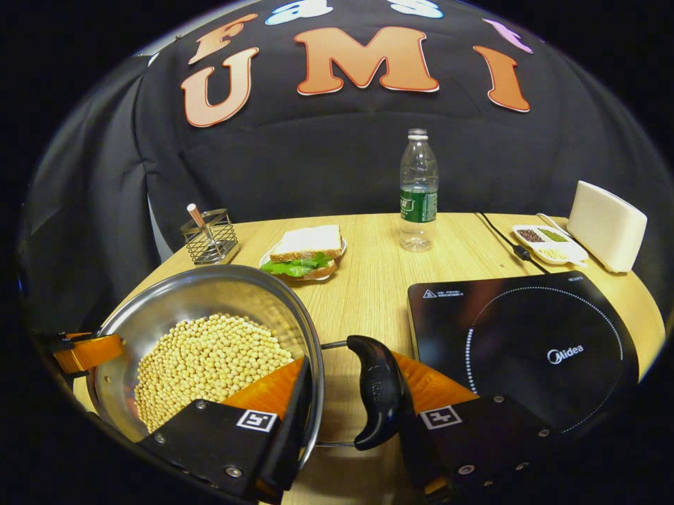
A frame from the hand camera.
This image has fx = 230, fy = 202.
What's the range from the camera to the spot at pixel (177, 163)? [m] 0.608 m
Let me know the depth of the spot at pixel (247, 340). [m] 0.199 m
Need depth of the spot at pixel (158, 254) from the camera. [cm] 68.4 cm
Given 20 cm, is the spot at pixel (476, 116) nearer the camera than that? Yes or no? no
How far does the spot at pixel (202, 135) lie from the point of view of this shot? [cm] 52.5 cm
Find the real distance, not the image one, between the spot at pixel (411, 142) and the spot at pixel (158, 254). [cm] 93.4 cm
